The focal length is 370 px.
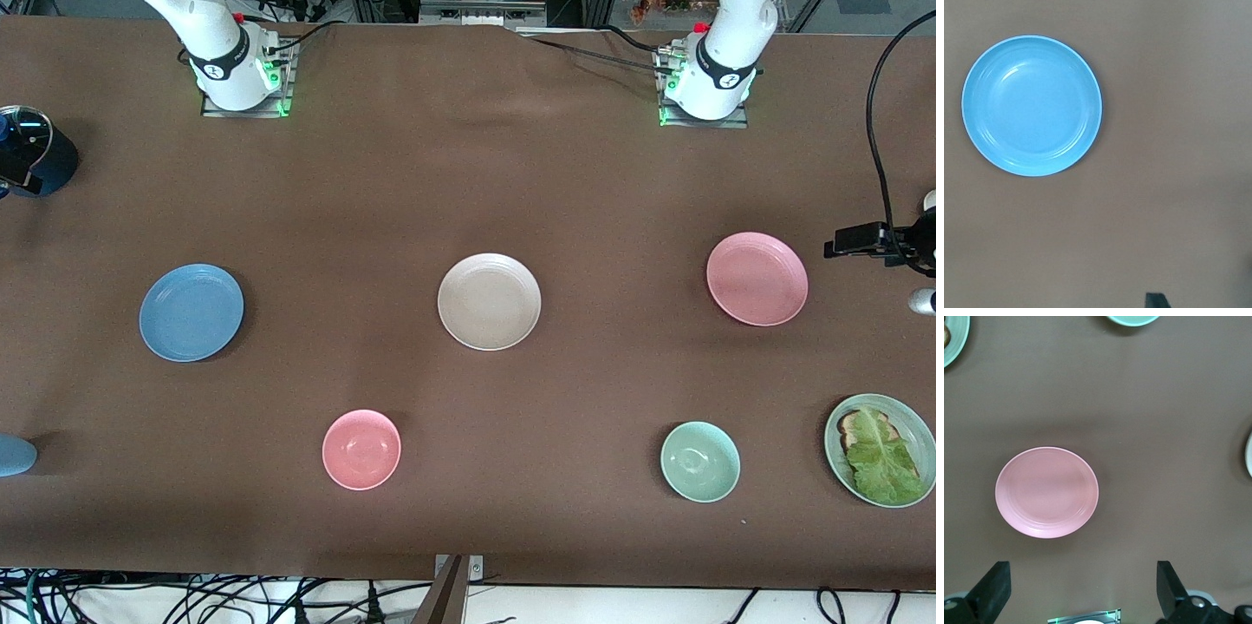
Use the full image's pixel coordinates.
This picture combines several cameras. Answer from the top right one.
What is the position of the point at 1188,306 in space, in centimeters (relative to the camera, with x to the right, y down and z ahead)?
(15.4, 26.1, 63.8)

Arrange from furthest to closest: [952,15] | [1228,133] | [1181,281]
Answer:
[1181,281] > [1228,133] > [952,15]

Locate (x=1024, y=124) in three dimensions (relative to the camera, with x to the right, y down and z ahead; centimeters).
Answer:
(-10.9, -4.3, 54.5)

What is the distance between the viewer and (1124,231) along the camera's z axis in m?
0.599

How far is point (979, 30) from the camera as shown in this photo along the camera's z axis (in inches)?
20.26

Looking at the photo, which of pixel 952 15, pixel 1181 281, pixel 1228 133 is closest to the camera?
pixel 952 15

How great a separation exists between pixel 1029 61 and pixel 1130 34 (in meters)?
0.147

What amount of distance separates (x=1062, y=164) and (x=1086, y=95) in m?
0.107

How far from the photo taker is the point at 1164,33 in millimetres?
529

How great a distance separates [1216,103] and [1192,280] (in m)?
0.293

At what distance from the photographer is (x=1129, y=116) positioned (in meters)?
0.554

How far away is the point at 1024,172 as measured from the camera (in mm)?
550

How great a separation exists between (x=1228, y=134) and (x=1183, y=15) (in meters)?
0.183

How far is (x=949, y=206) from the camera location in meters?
0.575

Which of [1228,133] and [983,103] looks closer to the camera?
[983,103]

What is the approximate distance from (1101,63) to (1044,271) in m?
0.349

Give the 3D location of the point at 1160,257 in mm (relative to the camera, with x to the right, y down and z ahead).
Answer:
(102, 171, 613)

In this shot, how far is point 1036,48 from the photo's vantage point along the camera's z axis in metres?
0.517

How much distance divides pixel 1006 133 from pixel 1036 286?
0.880 ft

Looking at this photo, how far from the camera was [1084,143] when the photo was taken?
1.797 ft

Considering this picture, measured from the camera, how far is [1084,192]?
0.580m

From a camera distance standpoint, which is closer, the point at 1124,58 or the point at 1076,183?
the point at 1124,58

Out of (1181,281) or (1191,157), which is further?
(1181,281)
